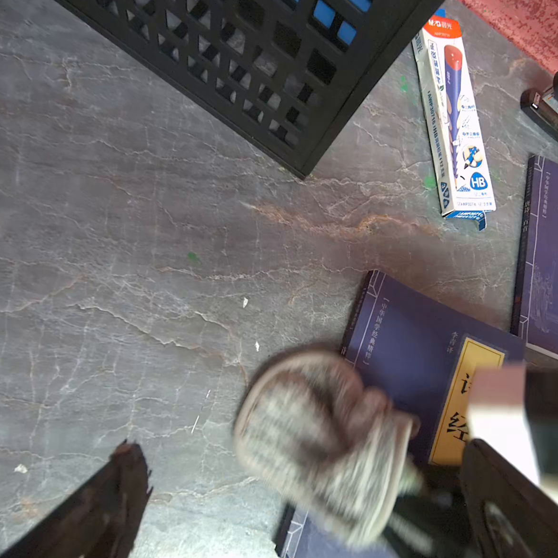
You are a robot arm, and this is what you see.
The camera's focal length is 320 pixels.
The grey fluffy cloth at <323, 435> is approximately 9.7 cm in width.
